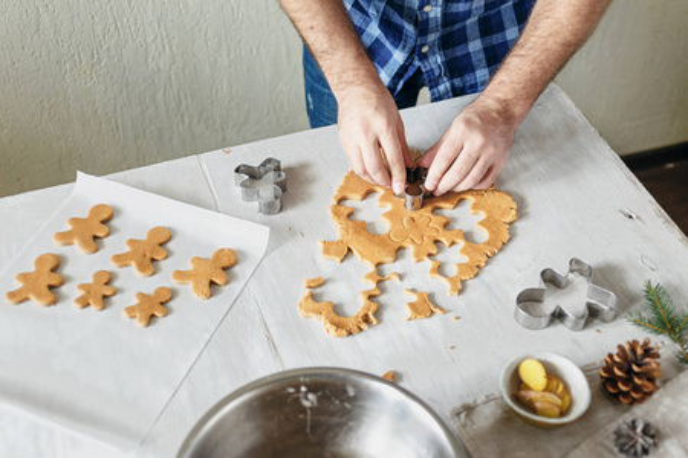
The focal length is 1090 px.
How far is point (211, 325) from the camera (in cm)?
133.8
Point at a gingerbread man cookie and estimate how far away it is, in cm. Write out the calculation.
Pixel: (207, 272)
Edges: (176, 281), (236, 255)
Span in the image = sqrt((236 - 176)^2 + (281 - 255)^2) = 65 px
Physical span: about 8.3 cm
Depth = focal length * physical span / span in the image = 1090 * 8.3 / 65 = 139.2 cm
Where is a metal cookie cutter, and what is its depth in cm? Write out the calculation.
Pixel: (564, 316)
Edges: (516, 307), (613, 295)
Span in the image = sqrt((613 - 516)^2 + (307 - 295)^2) = 98 px
Physical span: about 12.1 cm
Depth = focal length * physical span / span in the image = 1090 * 12.1 / 98 = 134.6 cm
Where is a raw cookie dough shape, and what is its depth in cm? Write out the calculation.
Pixel: (419, 228)
Edges: (335, 226), (508, 231)
Span in the image = sqrt((508 - 335)^2 + (231 - 226)^2) = 173 px
Physical span: about 22.9 cm
Depth = focal length * physical span / span in the image = 1090 * 22.9 / 173 = 144.3 cm
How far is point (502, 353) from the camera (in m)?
1.31
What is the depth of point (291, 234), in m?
1.46
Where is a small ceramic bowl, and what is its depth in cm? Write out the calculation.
Pixel: (552, 370)
Edges: (500, 380), (589, 394)
Span in the image = sqrt((589 - 500)^2 + (394 - 380)^2) = 90 px
Physical span: about 10.3 cm
Depth = focal length * physical span / span in the image = 1090 * 10.3 / 90 = 124.7 cm
